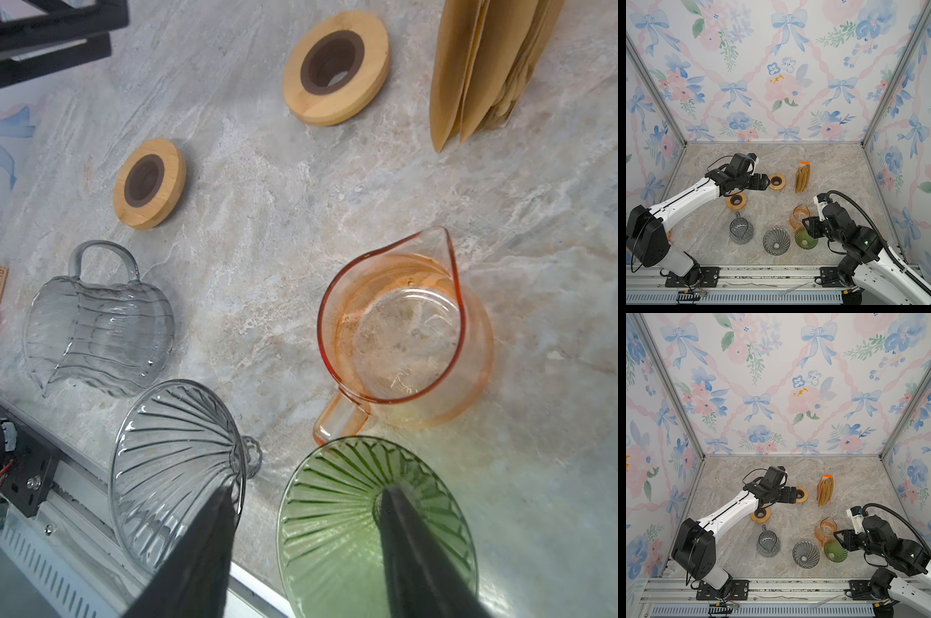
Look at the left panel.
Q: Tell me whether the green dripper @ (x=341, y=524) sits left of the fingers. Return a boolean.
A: False
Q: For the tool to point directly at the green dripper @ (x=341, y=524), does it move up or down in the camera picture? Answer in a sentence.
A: The gripper should go down.
